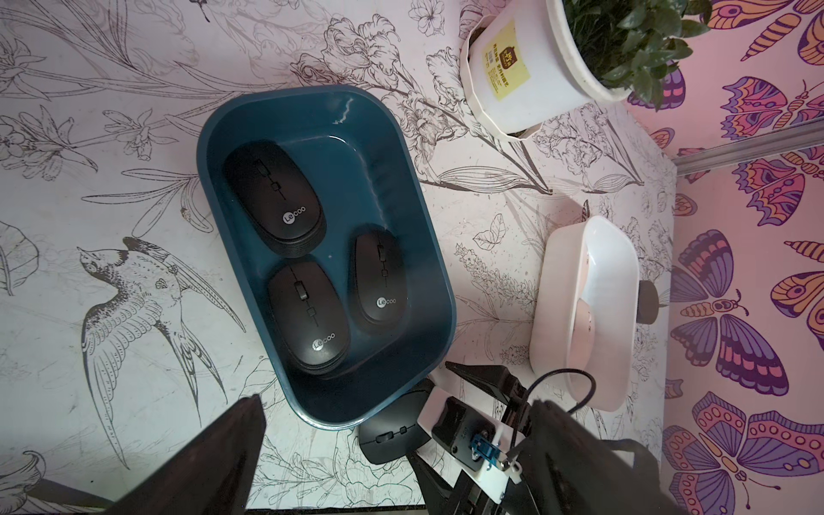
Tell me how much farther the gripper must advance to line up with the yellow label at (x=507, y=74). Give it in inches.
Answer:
12.8 inches
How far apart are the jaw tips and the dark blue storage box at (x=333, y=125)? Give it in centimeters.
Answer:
26.2 centimeters
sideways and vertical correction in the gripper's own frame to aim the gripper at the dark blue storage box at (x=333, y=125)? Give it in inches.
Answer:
Left: 2.5 inches and up: 2.5 inches
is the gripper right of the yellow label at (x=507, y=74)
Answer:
No
